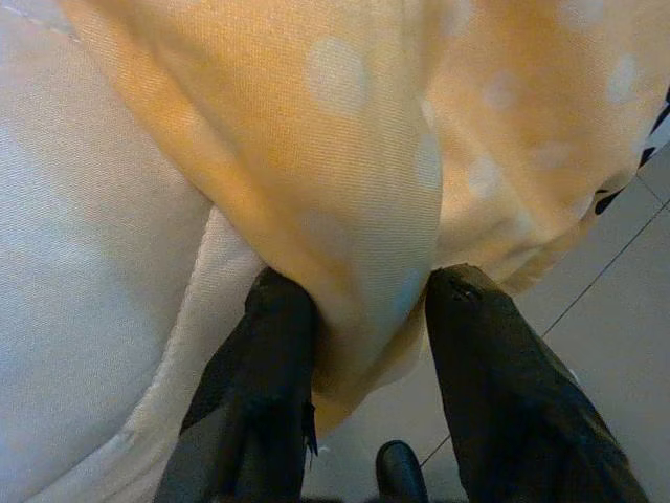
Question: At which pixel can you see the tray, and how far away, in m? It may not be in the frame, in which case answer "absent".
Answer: absent

Question: distance from camera to the spot at (370, 321)?
Answer: 0.084 m.

Question: How far does the yellow cloth at (357, 262) lie from the point of view of this shot? It may not be in the frame, in which case answer "absent".
Answer: 0.074 m.

